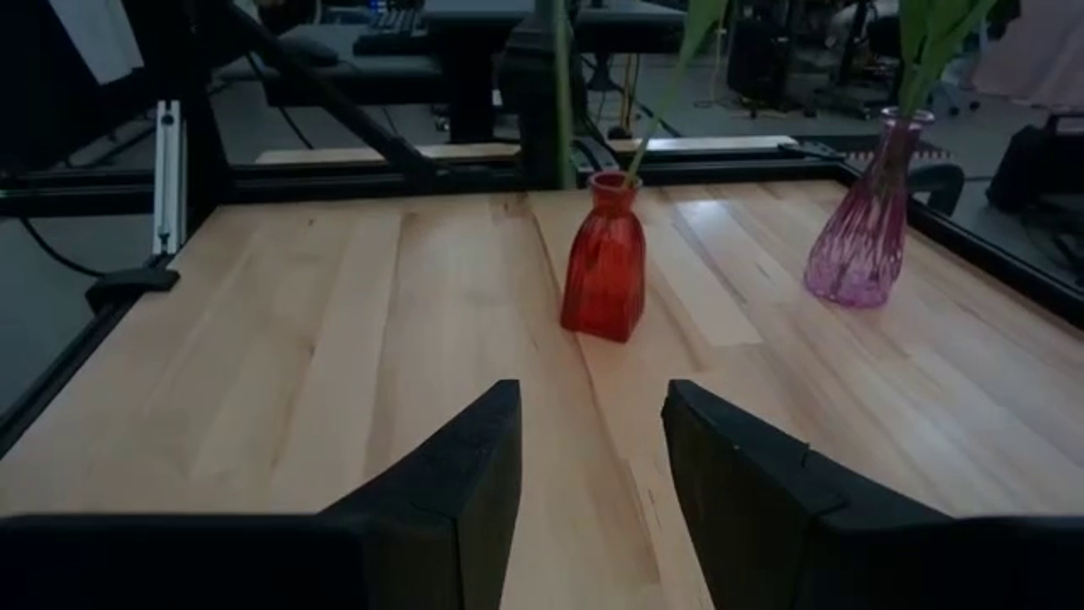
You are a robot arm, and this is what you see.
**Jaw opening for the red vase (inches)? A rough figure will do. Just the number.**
2

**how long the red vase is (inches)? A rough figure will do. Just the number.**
5

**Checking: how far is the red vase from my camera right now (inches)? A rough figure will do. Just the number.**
15

